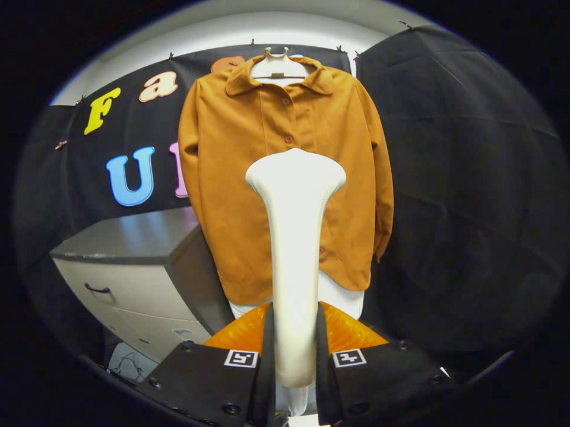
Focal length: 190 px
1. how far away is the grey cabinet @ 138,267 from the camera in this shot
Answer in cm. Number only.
23.2
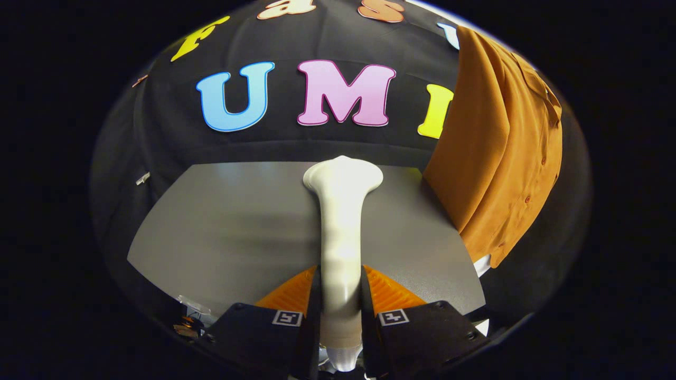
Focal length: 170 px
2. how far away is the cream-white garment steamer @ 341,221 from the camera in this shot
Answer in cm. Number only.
17.2
